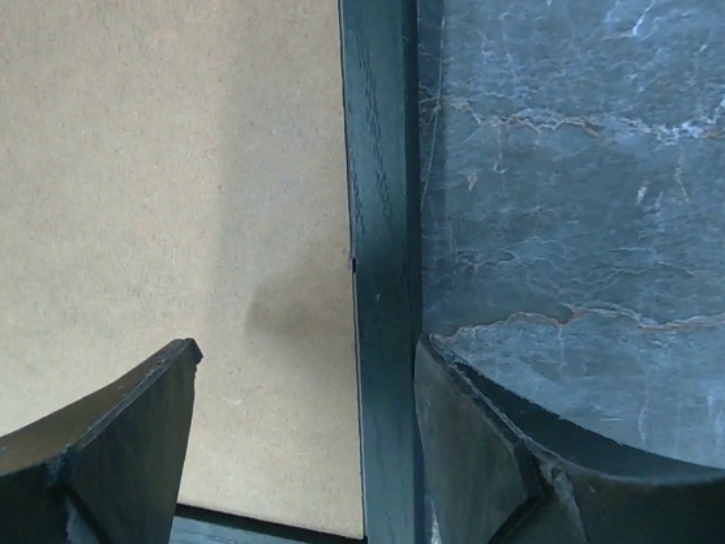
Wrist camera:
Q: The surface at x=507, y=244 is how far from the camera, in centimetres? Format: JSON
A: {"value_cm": 15.2}
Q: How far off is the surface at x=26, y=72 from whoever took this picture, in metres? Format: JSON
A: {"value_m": 0.169}
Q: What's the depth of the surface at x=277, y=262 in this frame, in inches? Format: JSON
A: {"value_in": 6.4}
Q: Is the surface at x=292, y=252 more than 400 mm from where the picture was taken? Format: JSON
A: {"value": false}
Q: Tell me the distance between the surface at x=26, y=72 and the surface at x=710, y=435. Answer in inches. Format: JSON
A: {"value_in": 8.7}
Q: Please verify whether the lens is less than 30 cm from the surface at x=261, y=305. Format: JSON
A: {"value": true}
